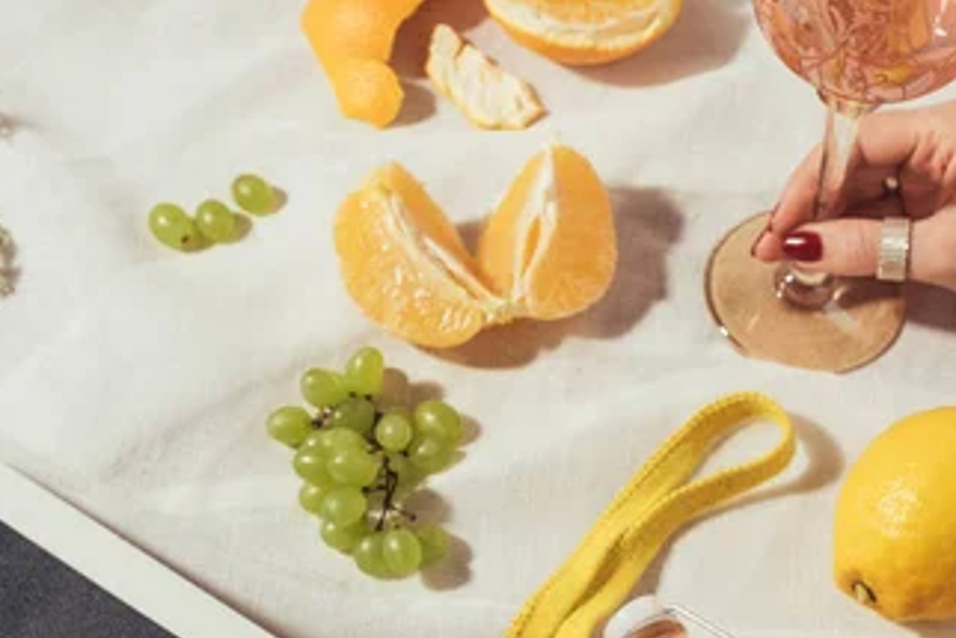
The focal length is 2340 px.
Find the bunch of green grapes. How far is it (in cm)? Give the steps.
Pixel: (369, 464)
Edges: (334, 372), (408, 574)
Apparent span = sqrt((408 - 334)**2 + (574 - 372)**2) = 215 px
Real span ~ 7.4 cm
Distance = focal length * real span / apparent span = 2340 * 7.4 / 215 = 80.5 cm
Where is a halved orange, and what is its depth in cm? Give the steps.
Pixel: (509, 265)
Edges: (342, 268), (613, 235)
Apparent span = sqrt((613 - 342)**2 + (268 - 235)**2) = 273 px
Real span ~ 9.5 cm
Distance = focal length * real span / apparent span = 2340 * 9.5 / 273 = 81.4 cm
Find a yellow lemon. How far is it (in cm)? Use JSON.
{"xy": [942, 514], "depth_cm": 73.3}
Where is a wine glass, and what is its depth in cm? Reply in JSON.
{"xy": [874, 4], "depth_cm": 70.7}
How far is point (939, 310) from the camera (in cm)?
83.2
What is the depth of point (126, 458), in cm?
82.4
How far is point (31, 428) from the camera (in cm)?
82.8
